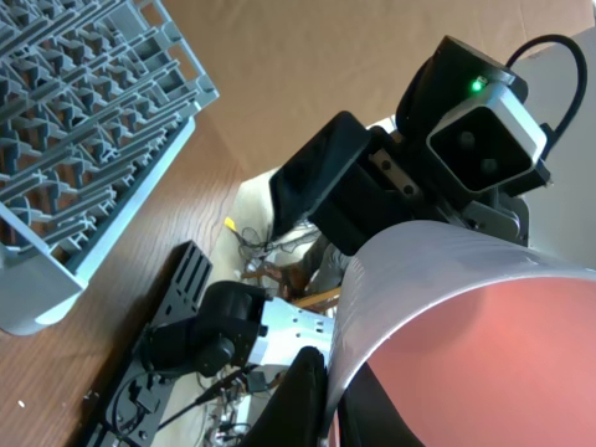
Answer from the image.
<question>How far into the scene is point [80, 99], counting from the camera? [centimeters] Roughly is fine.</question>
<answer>54</answer>
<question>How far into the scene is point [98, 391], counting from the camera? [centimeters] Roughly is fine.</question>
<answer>44</answer>
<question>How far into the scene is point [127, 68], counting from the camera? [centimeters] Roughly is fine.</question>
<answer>64</answer>
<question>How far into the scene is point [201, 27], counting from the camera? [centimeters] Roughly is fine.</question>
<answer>80</answer>
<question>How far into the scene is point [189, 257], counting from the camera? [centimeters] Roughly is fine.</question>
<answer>63</answer>
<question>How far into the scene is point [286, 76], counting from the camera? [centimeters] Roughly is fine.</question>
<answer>84</answer>
